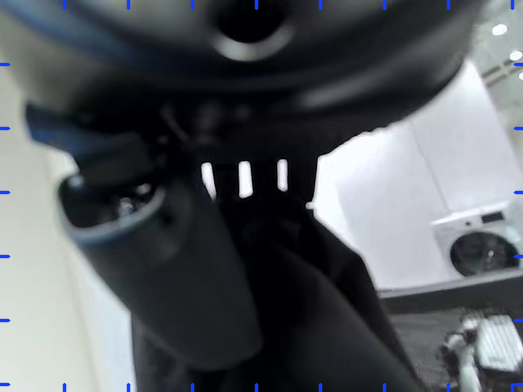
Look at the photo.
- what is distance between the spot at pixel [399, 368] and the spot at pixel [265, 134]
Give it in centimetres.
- 9.2 centimetres.
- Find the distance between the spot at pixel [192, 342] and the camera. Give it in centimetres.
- 7.8 centimetres.
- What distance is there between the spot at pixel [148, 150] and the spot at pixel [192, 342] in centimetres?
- 6.0 centimetres.
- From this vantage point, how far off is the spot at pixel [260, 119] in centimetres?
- 6.3 centimetres.
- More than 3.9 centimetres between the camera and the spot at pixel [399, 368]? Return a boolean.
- True
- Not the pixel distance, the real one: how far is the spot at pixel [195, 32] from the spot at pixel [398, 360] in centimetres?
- 11.6 centimetres.
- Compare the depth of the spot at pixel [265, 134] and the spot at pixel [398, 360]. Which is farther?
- The spot at pixel [398, 360].
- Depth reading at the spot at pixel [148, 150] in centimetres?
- 6.2 centimetres.
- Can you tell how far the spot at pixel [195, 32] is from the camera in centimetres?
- 5.0 centimetres.
